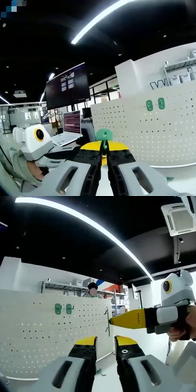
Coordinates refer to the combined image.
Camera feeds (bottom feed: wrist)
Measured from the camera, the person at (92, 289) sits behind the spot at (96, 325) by 141.6 cm.
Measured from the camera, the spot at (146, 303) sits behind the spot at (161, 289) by 465.6 cm.
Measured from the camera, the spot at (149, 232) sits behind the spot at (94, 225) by 39.9 cm.
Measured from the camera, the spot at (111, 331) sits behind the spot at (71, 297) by 14.5 cm.
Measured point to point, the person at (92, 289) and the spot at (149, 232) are 230.6 cm apart.
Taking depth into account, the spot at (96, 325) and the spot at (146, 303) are 535.8 cm apart.
